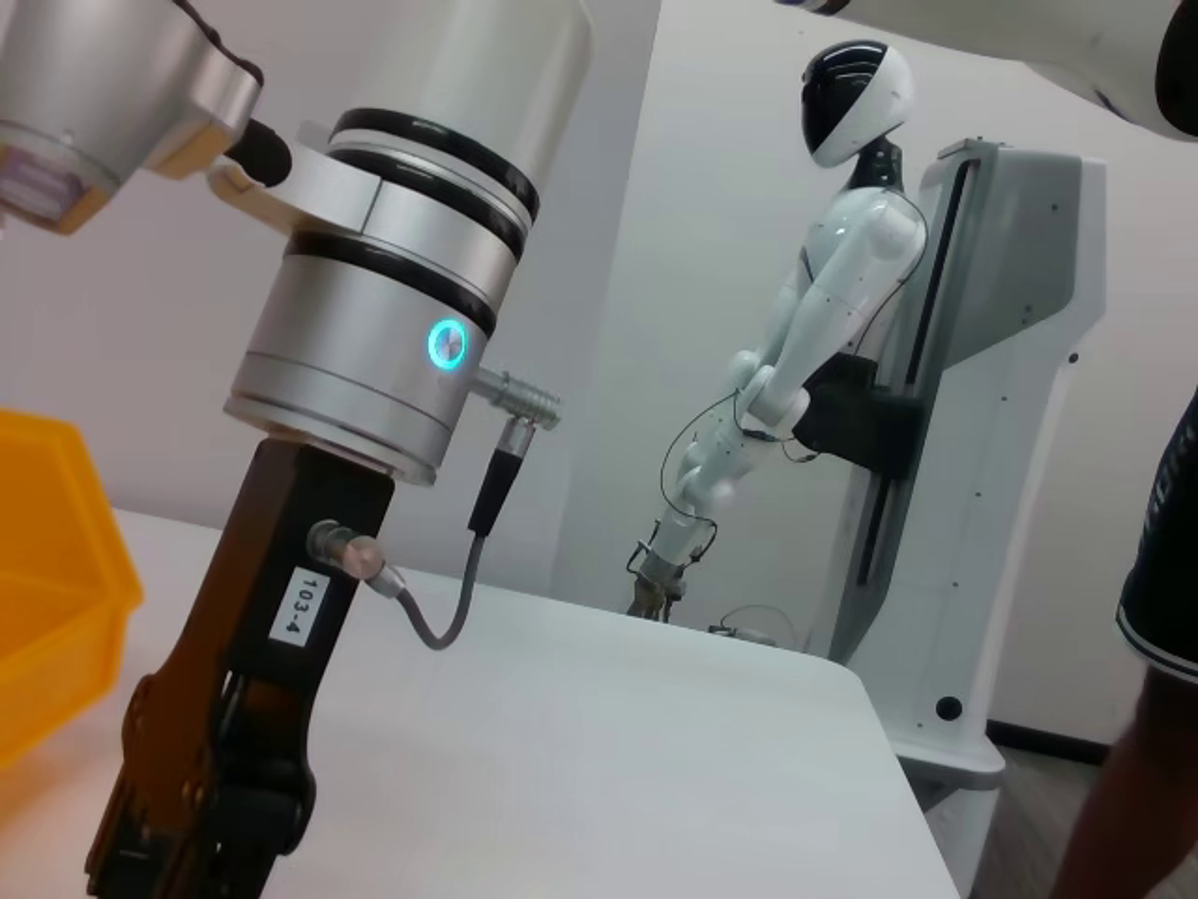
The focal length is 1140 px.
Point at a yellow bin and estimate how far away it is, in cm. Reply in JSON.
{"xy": [68, 579], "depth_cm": 43.2}
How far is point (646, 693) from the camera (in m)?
0.609
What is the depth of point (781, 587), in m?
2.672
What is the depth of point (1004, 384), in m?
1.910
